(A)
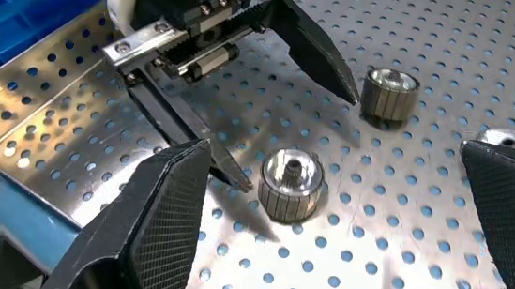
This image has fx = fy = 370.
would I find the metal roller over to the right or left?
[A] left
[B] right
B
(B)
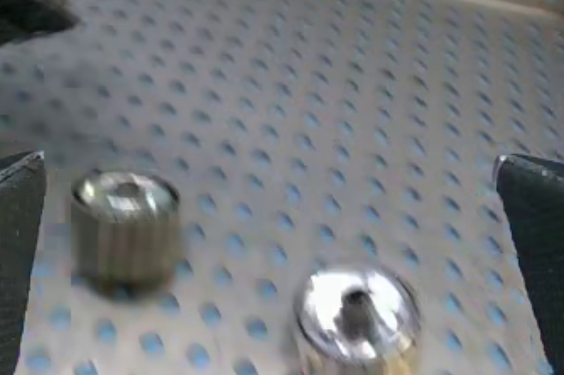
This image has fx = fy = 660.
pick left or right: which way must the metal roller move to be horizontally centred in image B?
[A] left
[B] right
B
